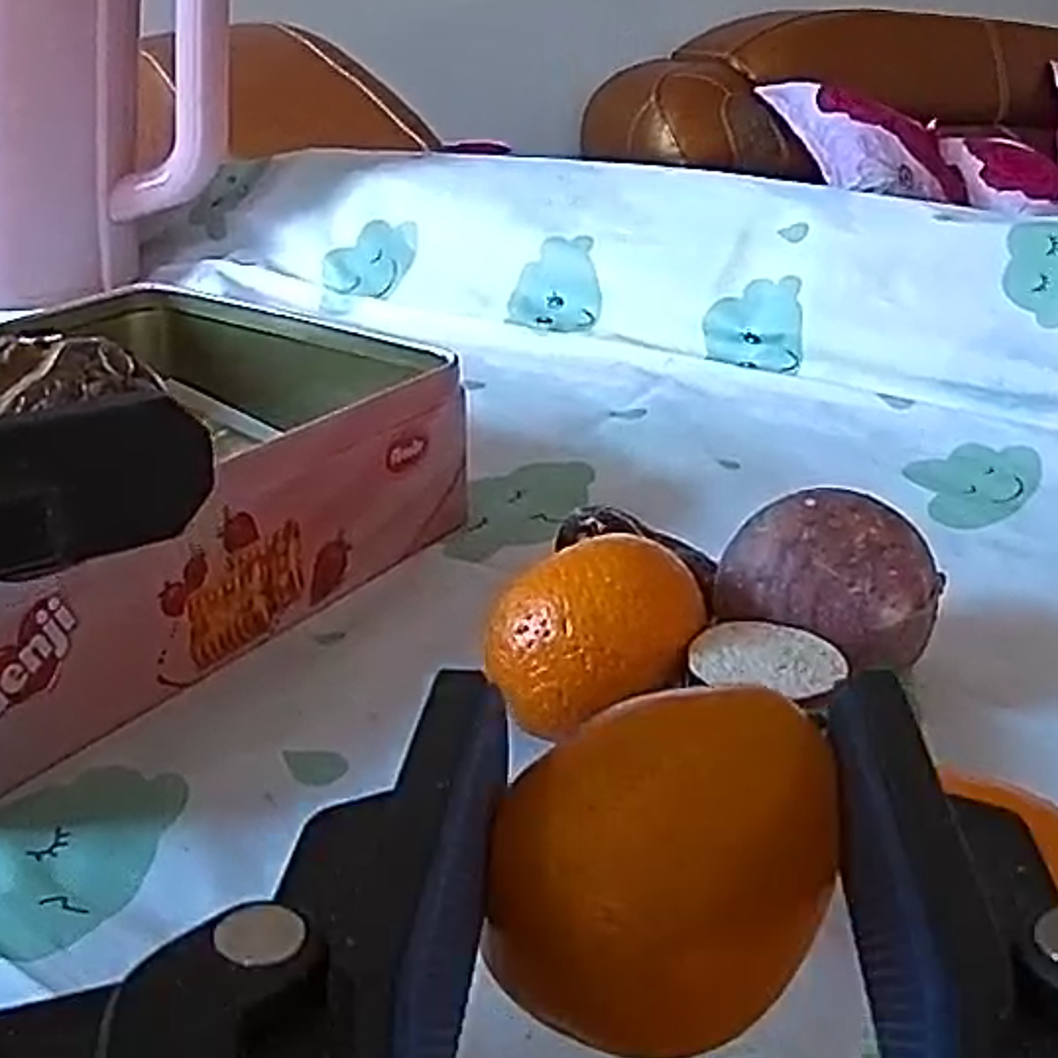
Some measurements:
Operator: From the camera, which is not to the left of the other, the orange near 667,852 or the pink kettle?
Robot: The orange.
Operator: Leaving out the nearer of the pink kettle and the reddish round fruit near 842,567 to the camera, is the pink kettle the one left?
Robot: Yes.
Operator: If the orange near 667,852 rolls and bumps the pink kettle, does the pink kettle get pushed left or right as the camera sees it?
Robot: Left.
Operator: Does the pink kettle fall short of being as close to the camera as the orange near 667,852?
Robot: Yes.
Operator: Viewing this photo on a small screen that starts at the top and scrolls down, which of the pink kettle or the orange near 667,852 comes into view first?
Robot: The pink kettle.
Operator: If the gripper traveled in a straight line from the camera to each object, which trip would be longer, the orange near 667,852 or the reddish round fruit near 842,567?
Robot: The reddish round fruit.
